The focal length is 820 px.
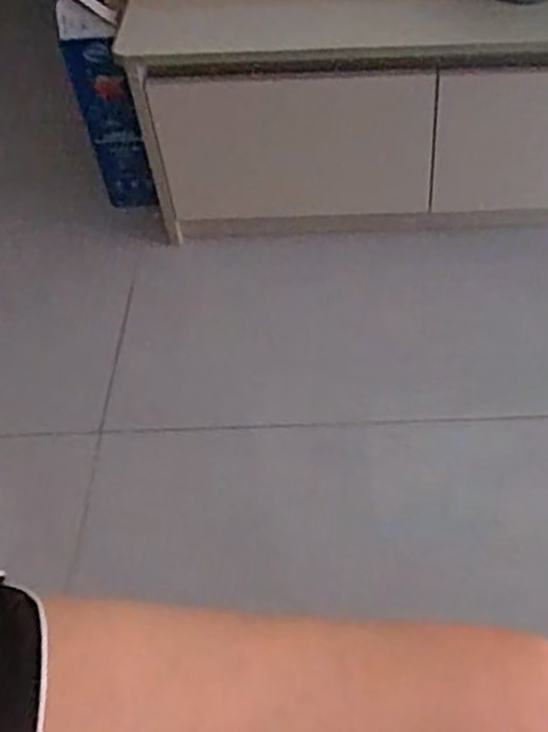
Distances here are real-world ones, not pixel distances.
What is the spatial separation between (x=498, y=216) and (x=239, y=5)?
0.49 m

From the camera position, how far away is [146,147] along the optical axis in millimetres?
1206

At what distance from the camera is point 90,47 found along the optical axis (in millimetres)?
1143

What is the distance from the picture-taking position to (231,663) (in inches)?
16.29

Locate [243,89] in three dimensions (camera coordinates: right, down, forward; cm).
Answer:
(-4.0, -36.6, 107.0)

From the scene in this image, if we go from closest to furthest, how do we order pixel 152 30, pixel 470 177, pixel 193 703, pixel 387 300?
pixel 193 703 → pixel 152 30 → pixel 470 177 → pixel 387 300

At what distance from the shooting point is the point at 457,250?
4.134 ft

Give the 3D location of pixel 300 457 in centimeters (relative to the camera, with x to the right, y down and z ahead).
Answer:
(3.6, 11.8, 107.6)

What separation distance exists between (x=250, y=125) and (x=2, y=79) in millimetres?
840

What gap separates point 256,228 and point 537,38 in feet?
1.63

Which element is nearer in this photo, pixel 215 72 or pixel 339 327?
pixel 215 72

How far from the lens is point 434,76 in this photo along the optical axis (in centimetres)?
102.7

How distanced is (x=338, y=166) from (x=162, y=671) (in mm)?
897

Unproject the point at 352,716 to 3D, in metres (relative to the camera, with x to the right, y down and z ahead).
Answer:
(0.040, 0.173, 0.412)

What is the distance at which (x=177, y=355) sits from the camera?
54.83 inches

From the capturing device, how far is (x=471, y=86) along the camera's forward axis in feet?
3.41

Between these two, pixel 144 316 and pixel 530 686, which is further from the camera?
pixel 144 316

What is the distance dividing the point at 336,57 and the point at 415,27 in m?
0.12

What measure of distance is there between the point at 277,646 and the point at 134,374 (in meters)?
1.02

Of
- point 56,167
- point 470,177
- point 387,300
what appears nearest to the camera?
point 470,177

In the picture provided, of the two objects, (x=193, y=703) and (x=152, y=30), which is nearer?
(x=193, y=703)

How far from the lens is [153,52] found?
103.1 cm

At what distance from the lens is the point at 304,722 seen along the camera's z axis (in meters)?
0.41
